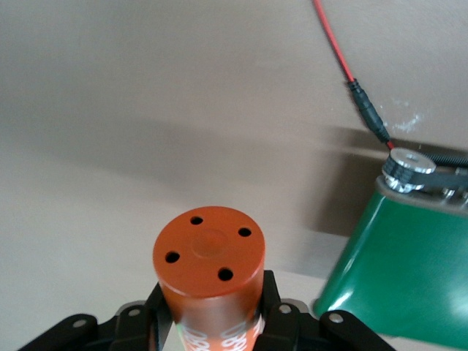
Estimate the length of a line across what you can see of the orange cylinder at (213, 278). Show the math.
Real size ≈ 4.1 cm
Edge pixels: (159, 278), (262, 278)
Size in the image = 262 − 159 = 103 px
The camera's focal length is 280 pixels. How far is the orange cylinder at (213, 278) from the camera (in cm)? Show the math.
Depth = focal length × real size / size in the image = 280 × 4.1 / 103 = 11.1 cm
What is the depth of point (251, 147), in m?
0.255
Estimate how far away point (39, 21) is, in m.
0.217
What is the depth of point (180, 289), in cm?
10.4
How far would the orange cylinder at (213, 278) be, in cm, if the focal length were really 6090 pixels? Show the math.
Depth = focal length × real size / size in the image = 6090 × 4.1 / 103 = 242.4 cm
